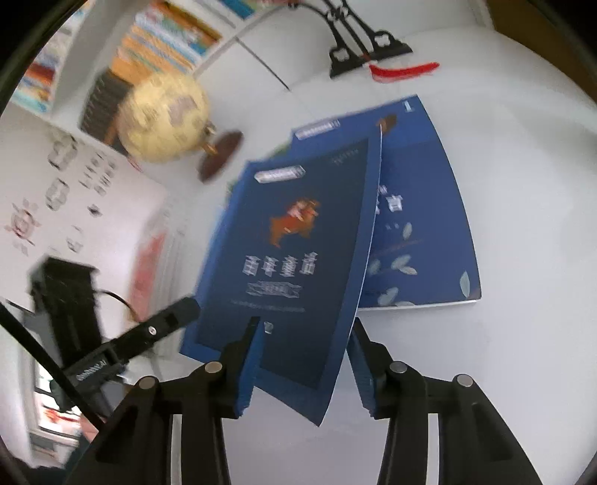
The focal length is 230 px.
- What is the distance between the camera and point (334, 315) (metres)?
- Depth: 0.120 m.
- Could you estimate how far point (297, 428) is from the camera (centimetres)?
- That's 14.8 cm.
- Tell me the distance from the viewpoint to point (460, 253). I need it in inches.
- Roughly 4.6 in.
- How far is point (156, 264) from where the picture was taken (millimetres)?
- Its depth is about 351 mm.
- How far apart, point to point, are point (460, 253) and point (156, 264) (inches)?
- 16.7 in
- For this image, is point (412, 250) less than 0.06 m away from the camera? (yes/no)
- no
